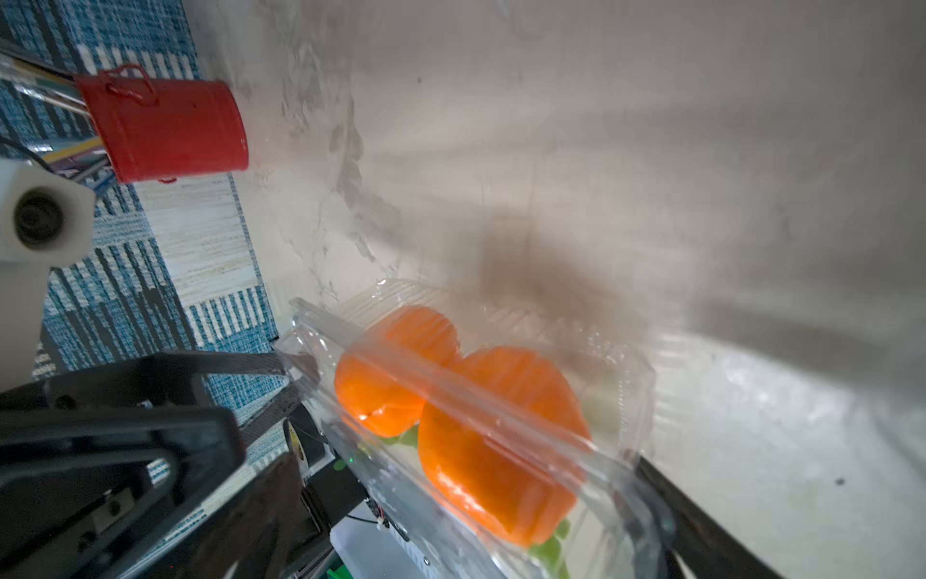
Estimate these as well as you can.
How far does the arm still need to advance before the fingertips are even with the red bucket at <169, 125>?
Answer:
11.3 inches along the approach axis.
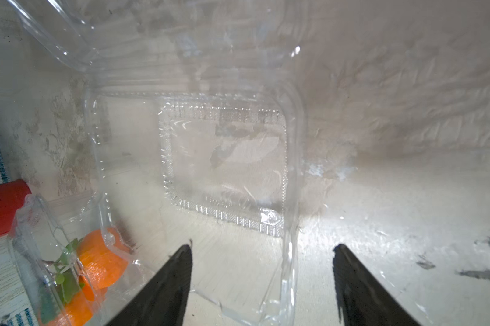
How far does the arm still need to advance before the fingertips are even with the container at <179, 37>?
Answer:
5.3 inches along the approach axis.
